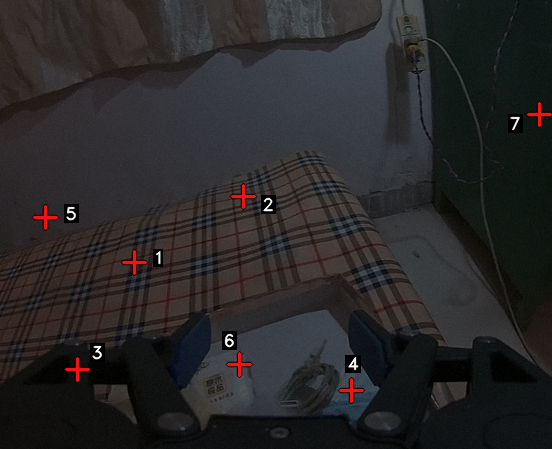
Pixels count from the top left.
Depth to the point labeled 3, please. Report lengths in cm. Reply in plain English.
6.9 cm or so.
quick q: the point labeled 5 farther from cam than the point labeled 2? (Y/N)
Y.
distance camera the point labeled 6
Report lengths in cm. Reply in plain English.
Estimated at 29.7 cm.
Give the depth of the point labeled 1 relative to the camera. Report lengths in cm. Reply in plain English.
Close to 49.4 cm.
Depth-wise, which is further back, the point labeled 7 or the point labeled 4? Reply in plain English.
It's the point labeled 7.
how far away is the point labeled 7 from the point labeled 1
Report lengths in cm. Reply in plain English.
The distance is about 75.0 cm.
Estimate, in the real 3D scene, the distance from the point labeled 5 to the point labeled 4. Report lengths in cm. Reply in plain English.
About 120.7 cm.
